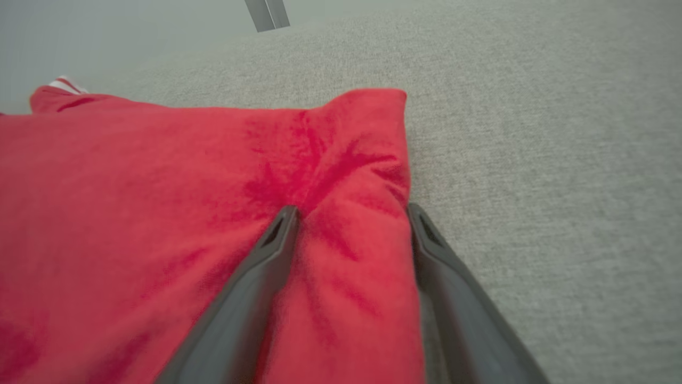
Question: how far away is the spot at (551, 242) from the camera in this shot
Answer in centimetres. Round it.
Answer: 9 cm

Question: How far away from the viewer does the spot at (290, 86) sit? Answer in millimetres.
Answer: 172 mm

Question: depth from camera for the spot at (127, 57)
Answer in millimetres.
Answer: 617 mm

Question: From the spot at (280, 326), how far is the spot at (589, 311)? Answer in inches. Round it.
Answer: 4 in

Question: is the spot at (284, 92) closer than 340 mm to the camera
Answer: yep

